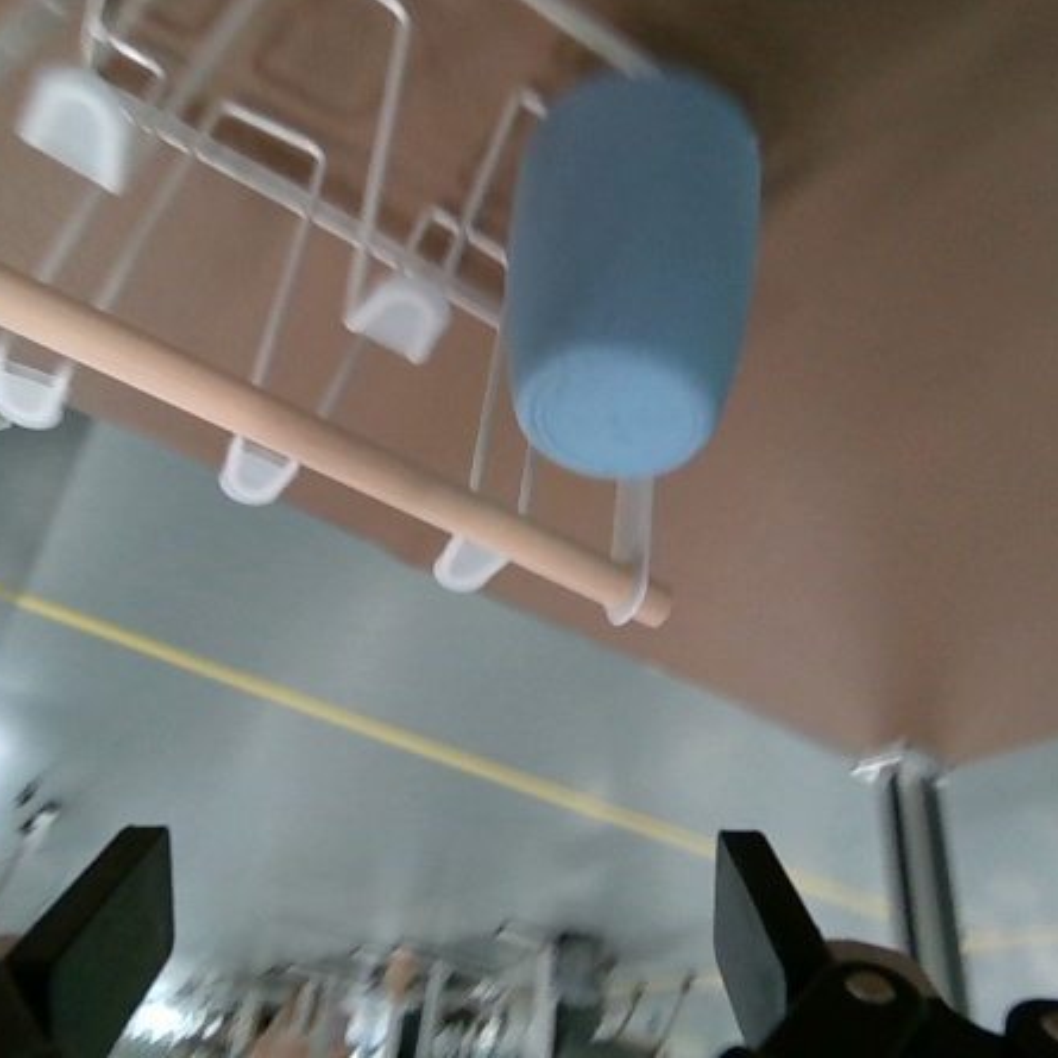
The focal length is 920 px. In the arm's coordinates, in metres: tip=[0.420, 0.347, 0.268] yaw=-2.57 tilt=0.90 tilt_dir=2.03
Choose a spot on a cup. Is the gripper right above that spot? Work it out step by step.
Cup: pixel (631, 272)
Where the gripper would land: (563, 117)
Error right in the picture ≈ 0.025 m
Error up in the picture ≈ 0.000 m
Picture right, in the arm's axes = (cos(yaw), sin(yaw)) = (cos(-2.57), sin(-2.57)) = (-0.841, -0.541)
Picture up, in the arm's axes = (-sin(yaw), cos(yaw)) = (0.541, -0.841)
Move = error right × picture right + error up × picture up = 0.025 × (-0.841, -0.541) + 0.000 × (0.541, -0.841) = (-0.021, -0.014) m
Goal = tip + move = (0.420, 0.347) + (-0.021, -0.014) = (0.399, 0.333) m
Distance to move = √((-0.021)² + (-0.014)²) = 0.025 m
Lined up (within 0.02 m)? 0.025 ≥ 0.02, so no
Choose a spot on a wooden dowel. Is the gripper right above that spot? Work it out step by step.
Wooden dowel: pixel (191, 369)
Where the gripper would land: (563, 117)
Error right in the picture ≈ -0.082 m
Error up in the picture ≈ -0.001 m
Picture right, in the arm's axes = (cos(yaw), sin(yaw)) = (cos(-2.57), sin(-2.57)) = (-0.841, -0.541)
Picture up, in the arm's axes = (-sin(yaw), cos(yaw)) = (0.541, -0.841)
Move = error right × picture right + error up × picture up = -0.082 × (-0.841, -0.541) + (-0.001) × (0.541, -0.841) = (0.068, 0.045) m
Goal = tip + move = (0.420, 0.347) + (0.068, 0.045) = (0.488, 0.392) m
Distance to move = √(0.068² + 0.045²) = 0.082 m
Lined up (within 0.02 m)? 0.082 ≥ 0.02, so no
